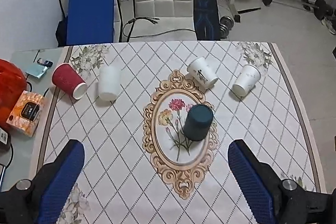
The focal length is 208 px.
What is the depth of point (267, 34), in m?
1.899
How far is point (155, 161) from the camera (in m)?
0.512
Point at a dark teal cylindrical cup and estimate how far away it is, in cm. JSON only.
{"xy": [198, 123], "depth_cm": 47.5}
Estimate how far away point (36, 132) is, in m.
0.559
